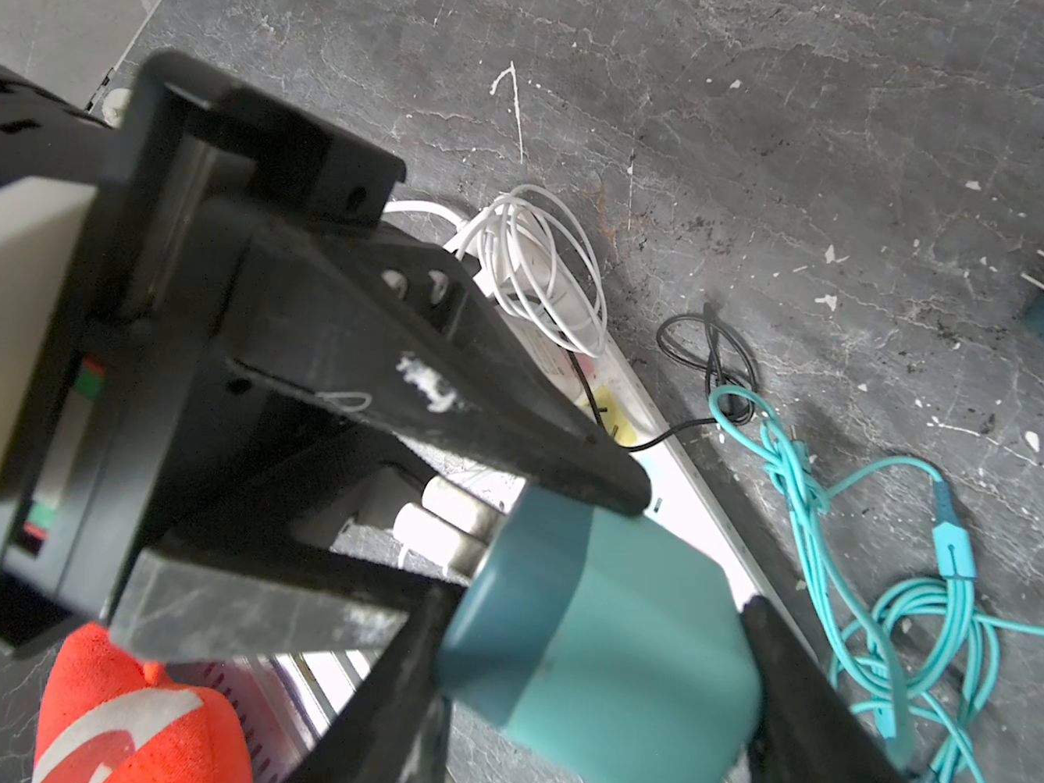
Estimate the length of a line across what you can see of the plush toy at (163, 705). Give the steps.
Actual size ~ 12.1 cm
Endpoints: (41, 705), (230, 705)
Size in pixels = 230 - 41 = 189 px
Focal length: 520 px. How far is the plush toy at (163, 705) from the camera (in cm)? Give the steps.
Depth = focal length * actual size / size in pixels = 520 * 12.1 / 189 = 33.3 cm
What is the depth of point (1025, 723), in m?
0.24
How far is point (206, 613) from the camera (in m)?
0.09
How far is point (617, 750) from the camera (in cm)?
7.4
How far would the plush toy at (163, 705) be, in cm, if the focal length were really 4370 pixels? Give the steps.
Depth = focal length * actual size / size in pixels = 4370 * 12.1 / 189 = 279.8 cm
